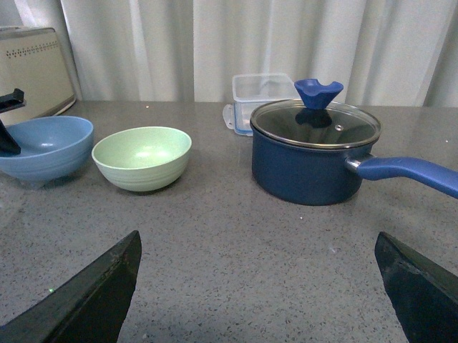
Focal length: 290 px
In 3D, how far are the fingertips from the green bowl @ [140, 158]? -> 37.6 cm
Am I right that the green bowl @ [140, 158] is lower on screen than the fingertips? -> no
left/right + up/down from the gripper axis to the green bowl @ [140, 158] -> left: 14.7 cm and down: 13.1 cm
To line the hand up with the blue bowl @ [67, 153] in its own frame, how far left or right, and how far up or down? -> left: 21.3 cm and down: 8.5 cm
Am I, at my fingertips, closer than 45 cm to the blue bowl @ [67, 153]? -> yes
